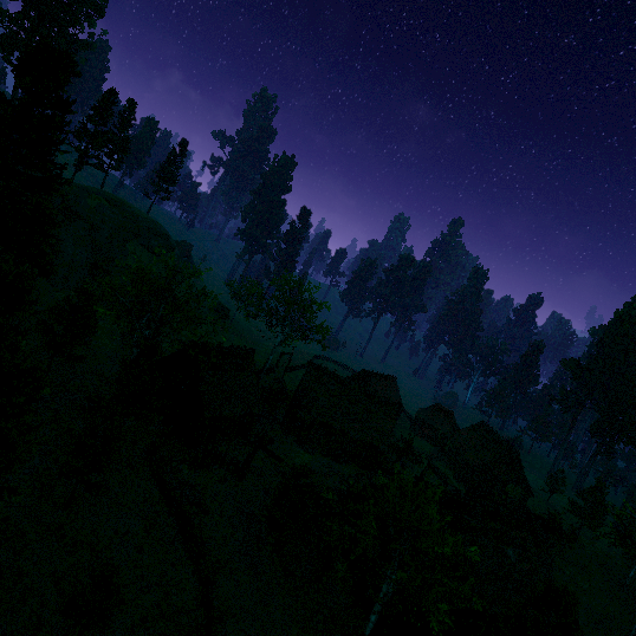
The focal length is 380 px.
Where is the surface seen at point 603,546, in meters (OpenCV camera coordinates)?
(39.22, 31.45, 55.51)

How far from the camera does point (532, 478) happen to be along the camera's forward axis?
74932 mm

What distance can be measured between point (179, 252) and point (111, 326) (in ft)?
113

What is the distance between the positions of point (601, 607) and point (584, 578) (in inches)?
167

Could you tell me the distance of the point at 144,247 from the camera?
2586 inches

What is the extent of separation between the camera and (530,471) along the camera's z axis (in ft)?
256

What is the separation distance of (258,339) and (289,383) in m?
20.6

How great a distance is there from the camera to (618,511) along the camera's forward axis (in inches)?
1516

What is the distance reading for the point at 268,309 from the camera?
48.8m

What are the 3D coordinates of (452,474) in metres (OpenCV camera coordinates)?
(19.85, 23.32, 58.78)

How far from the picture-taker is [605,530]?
210 ft

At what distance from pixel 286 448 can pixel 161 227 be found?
49.3 meters

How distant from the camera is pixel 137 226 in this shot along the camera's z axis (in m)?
63.0

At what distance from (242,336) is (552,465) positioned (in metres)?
65.8

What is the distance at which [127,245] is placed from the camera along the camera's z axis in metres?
62.1

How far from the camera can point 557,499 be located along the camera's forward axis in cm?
6941

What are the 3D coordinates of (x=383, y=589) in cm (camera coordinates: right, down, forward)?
(342, 1451, 2121)
